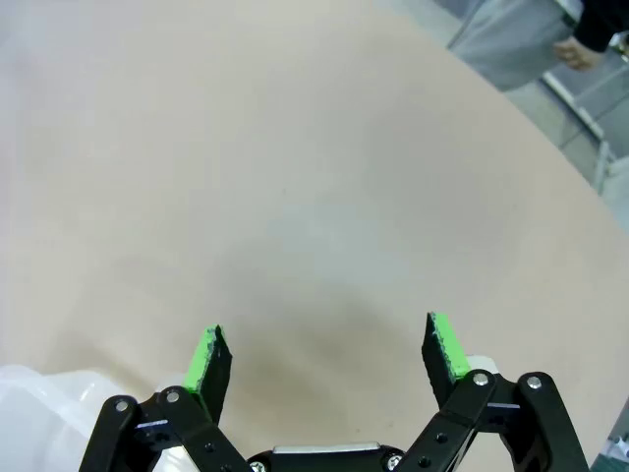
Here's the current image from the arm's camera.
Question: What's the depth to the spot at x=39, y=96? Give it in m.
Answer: 0.230 m

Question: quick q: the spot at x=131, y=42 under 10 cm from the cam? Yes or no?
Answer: No

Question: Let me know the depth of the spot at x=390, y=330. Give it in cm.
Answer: 24.8 cm

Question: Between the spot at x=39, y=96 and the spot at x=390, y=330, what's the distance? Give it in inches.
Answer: 14.0 in

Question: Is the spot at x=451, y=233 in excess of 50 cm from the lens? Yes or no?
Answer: No

